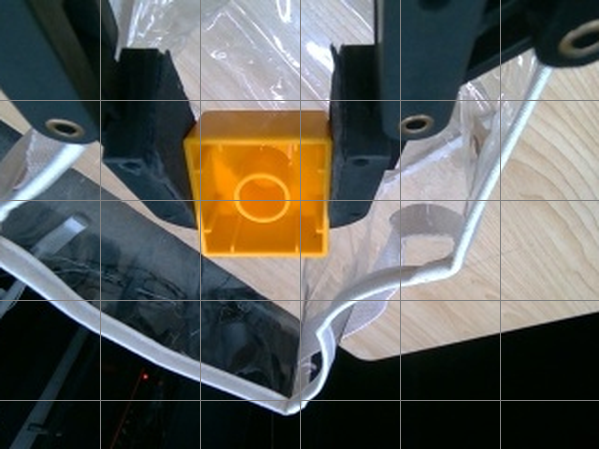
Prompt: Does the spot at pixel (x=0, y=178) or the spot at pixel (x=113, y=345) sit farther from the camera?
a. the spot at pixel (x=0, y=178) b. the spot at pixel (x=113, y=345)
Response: b

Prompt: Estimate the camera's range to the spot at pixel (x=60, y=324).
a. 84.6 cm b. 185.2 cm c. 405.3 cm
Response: b

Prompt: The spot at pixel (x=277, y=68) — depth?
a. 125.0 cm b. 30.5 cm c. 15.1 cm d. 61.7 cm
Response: b

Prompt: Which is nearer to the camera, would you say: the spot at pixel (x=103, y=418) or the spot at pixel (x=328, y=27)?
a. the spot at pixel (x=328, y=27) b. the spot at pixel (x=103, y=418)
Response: a

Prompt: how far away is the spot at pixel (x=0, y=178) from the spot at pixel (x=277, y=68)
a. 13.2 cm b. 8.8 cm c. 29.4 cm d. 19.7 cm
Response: d

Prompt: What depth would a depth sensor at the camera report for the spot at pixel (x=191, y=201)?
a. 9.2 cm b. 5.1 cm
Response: a

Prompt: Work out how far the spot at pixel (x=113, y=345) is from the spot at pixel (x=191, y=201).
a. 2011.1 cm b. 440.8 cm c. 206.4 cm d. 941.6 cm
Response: c

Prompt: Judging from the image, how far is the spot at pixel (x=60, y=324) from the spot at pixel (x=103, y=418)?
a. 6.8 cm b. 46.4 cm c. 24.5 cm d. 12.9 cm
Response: b

